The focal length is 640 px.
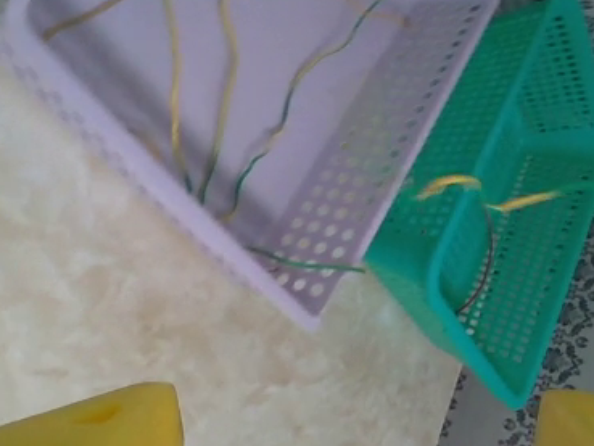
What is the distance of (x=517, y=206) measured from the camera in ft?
2.363

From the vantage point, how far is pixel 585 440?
0.074 m

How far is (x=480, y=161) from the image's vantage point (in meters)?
0.479

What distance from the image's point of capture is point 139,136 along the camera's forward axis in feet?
1.248

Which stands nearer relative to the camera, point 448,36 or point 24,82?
point 24,82

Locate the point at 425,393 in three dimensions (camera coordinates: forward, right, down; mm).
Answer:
(676, 138, 182)

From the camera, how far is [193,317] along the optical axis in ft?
1.422

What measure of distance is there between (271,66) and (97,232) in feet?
0.547

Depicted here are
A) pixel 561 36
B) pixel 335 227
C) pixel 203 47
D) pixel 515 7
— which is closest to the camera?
pixel 203 47

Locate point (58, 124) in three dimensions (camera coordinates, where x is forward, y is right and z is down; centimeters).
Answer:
(34.7, -12.7, -5.3)

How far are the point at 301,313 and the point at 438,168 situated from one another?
0.654 feet

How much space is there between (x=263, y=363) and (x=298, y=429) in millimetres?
81

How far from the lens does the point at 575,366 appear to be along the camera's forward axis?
0.732 meters

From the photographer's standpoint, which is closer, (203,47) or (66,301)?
(66,301)

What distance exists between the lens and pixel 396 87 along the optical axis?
1.626 feet

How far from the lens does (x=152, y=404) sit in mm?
87

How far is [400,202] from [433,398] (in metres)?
0.270

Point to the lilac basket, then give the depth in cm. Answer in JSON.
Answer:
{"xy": [408, 100], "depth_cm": 47.9}
